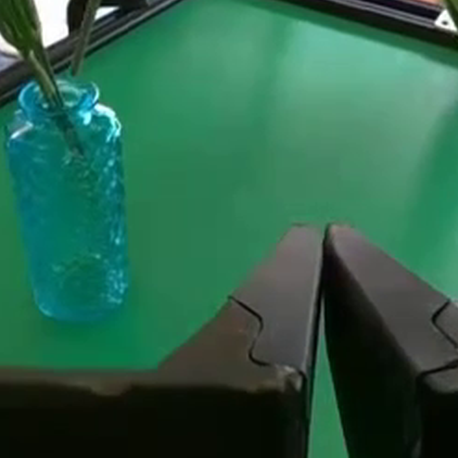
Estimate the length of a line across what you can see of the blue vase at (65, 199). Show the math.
Real span ≈ 5.0 cm
Edges: (16, 202), (122, 196)
Apparent span = √((122 - 16)² + (202 - 196)²) = 106 px
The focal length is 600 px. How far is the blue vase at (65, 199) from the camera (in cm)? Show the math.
Depth = focal length × real span / apparent span = 600 × 5.0 / 106 = 28.3 cm
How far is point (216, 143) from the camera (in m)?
0.485
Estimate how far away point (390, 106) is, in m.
0.556
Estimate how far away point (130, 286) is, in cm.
35.8
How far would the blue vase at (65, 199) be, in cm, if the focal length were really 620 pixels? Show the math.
Depth = focal length × real span / apparent span = 620 × 5.0 / 106 = 29.2 cm
